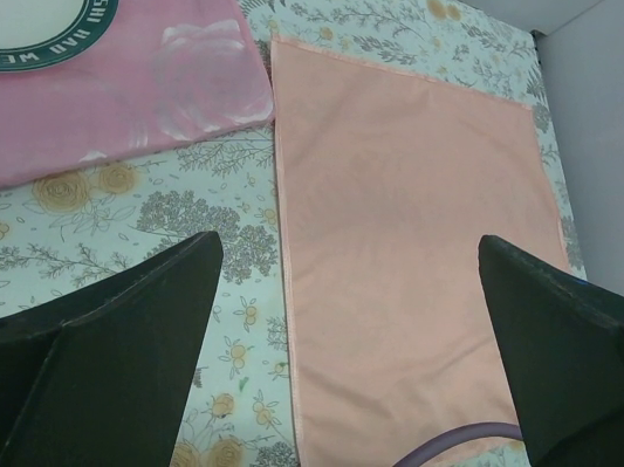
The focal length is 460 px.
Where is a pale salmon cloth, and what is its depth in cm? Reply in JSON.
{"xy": [402, 167], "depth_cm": 57.6}
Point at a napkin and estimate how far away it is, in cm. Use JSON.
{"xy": [172, 77], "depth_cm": 43.1}
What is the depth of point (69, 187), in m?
0.367
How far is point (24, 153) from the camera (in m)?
0.341
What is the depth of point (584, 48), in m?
0.823
